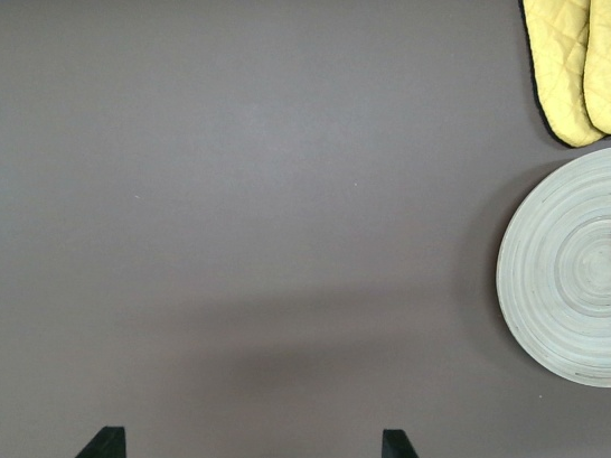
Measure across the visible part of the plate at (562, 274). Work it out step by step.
True size ~ 26.5 cm
Opposite edges: (567, 164), (567, 377)
Size in pixels = 377 - 164 = 213 px
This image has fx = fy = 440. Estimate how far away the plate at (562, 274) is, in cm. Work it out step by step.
Depth = focal length * true size / size in pixels = 440 * 26.5 / 213 = 54.7 cm
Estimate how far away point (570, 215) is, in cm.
52.9
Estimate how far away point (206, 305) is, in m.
0.57
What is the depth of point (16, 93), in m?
0.54
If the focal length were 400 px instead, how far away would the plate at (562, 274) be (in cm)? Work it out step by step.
Depth = focal length * true size / size in pixels = 400 * 26.5 / 213 = 49.8 cm
